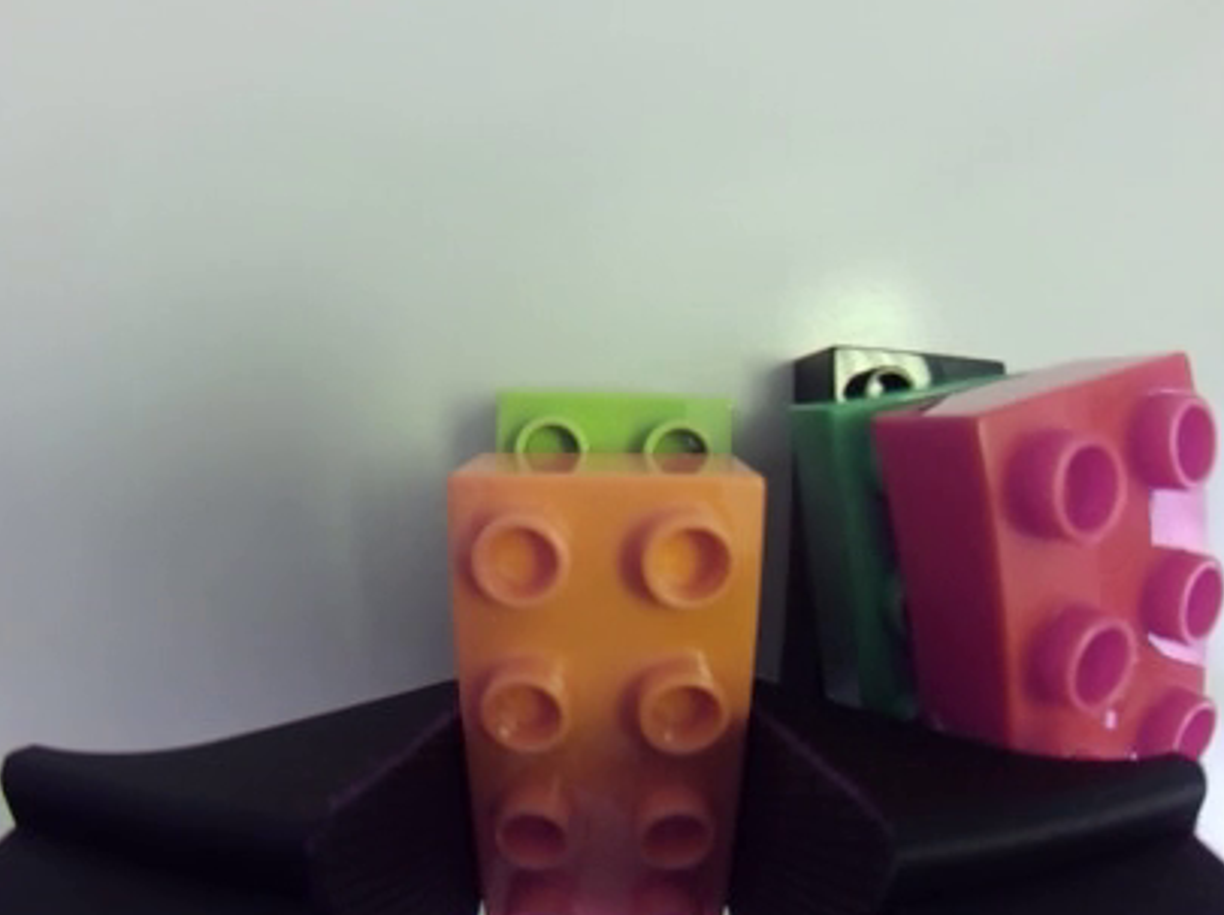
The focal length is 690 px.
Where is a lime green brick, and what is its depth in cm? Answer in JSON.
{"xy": [618, 433], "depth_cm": 9.2}
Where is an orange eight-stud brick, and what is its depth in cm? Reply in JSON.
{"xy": [593, 705], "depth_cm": 7.7}
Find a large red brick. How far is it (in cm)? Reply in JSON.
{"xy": [1050, 569], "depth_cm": 5.1}
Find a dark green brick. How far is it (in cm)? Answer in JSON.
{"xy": [838, 569], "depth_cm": 7.9}
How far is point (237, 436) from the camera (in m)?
0.108
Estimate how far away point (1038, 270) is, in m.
0.112
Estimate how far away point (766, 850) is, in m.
0.071
